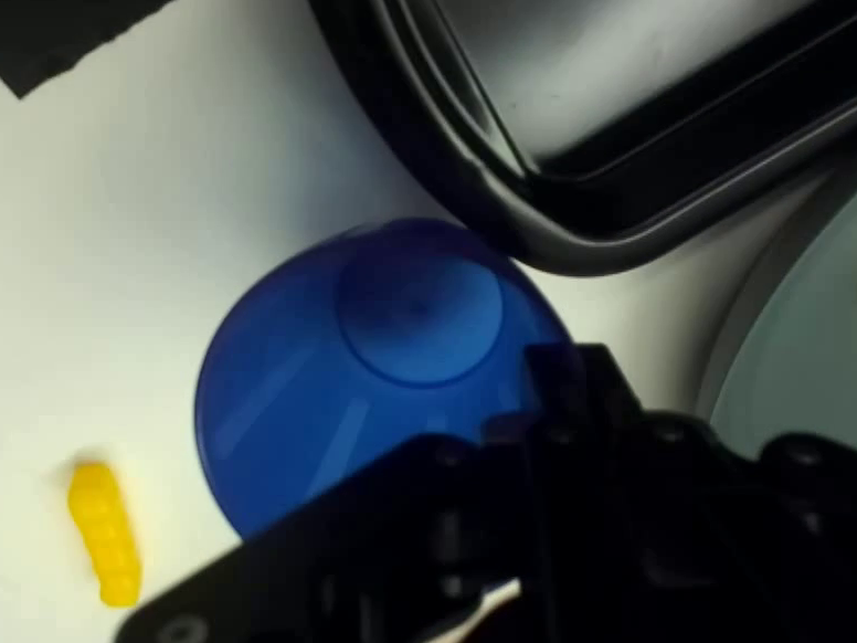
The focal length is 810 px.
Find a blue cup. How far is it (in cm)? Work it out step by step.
Position in the image: (366, 381)
Edges: (195, 426), (534, 286)
Size in pixels = √((534 − 195)² + (426 − 286)²) = 367 px
Actual size ≈ 7.2 cm
Distance from the camera = focal length × actual size ÷ size in pixels = 810 × 7.2 ÷ 367 = 15.9 cm
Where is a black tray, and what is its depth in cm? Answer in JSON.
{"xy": [653, 17], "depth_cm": 20.8}
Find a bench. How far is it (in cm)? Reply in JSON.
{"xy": [35, 314], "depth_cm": 21.6}
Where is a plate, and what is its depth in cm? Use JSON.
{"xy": [840, 370], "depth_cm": 28.1}
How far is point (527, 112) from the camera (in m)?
0.213
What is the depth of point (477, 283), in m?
0.174
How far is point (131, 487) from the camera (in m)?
0.250
